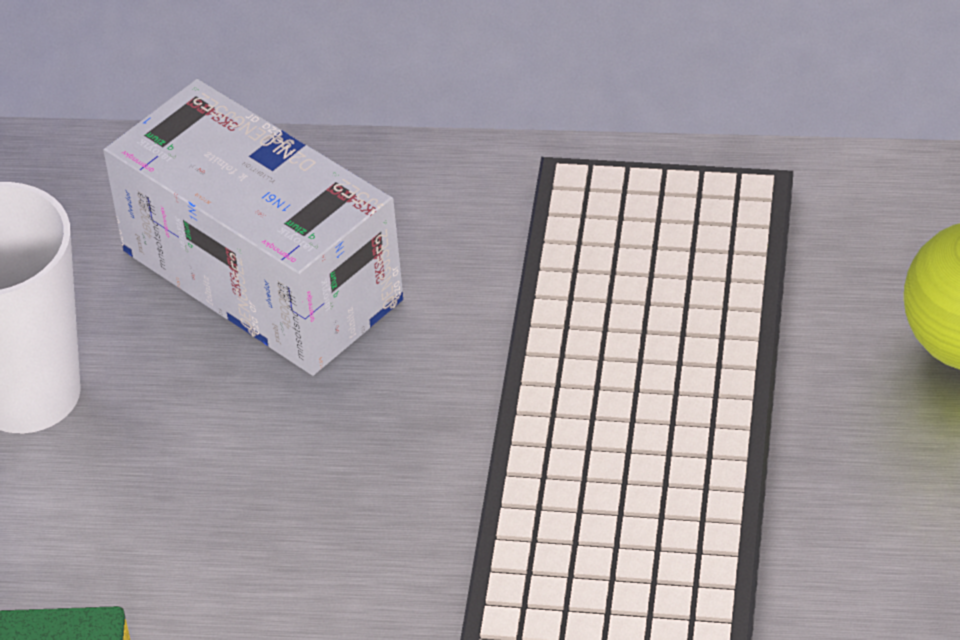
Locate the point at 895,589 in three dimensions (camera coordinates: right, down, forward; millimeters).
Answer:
(190, 123, 1416)

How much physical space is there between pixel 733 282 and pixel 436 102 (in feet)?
4.364

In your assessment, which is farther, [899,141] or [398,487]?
[899,141]

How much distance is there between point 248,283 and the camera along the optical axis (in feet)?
4.954

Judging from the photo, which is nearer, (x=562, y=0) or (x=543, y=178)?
(x=543, y=178)

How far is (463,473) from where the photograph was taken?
1.475 meters

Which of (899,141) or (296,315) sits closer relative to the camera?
(296,315)

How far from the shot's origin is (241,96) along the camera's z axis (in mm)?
2858

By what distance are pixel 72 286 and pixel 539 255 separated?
239 mm

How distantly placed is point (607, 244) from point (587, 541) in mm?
190

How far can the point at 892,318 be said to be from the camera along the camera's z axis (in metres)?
1.529

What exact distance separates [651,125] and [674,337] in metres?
1.314

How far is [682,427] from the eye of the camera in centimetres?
146.5

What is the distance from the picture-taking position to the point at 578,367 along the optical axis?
58.84 inches

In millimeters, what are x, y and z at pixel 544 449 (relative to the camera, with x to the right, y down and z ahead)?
(30, 61, 1461)

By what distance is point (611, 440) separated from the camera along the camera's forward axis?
146.2 centimetres

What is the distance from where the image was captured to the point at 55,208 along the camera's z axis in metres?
1.456
